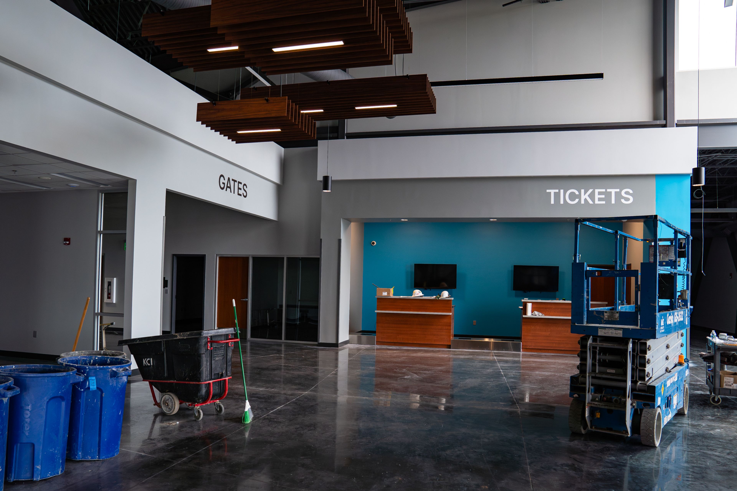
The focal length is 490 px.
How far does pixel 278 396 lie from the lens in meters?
6.16

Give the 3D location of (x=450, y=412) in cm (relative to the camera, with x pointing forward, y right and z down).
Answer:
(561, 95, 192)

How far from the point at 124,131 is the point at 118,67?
0.83 metres

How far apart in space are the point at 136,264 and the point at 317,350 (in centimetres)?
449

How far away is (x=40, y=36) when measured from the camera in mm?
5129

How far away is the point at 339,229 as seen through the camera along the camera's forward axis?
10.9 metres

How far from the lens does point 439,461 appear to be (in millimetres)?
4070

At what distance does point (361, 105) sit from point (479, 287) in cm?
596

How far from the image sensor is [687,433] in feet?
16.5

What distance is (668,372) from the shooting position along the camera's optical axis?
5.28 meters

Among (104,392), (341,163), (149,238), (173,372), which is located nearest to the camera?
(104,392)

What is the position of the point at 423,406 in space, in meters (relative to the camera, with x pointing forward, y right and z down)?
(5.86, 0.67, 1.94)

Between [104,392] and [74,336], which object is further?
[74,336]

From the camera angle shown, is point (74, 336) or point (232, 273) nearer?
point (74, 336)

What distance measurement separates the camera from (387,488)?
11.5 ft

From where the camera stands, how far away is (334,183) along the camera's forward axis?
10930 mm

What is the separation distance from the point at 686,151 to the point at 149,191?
9.60m

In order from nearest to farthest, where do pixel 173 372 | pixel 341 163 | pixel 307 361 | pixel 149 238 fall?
pixel 173 372, pixel 149 238, pixel 307 361, pixel 341 163

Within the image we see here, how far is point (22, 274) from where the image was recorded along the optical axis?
329 inches

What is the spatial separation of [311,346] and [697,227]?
578 inches

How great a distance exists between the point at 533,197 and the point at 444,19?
4.48 meters

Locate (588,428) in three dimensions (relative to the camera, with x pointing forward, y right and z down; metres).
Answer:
(4.81, 2.17, 1.80)

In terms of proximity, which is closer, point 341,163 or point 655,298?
point 655,298
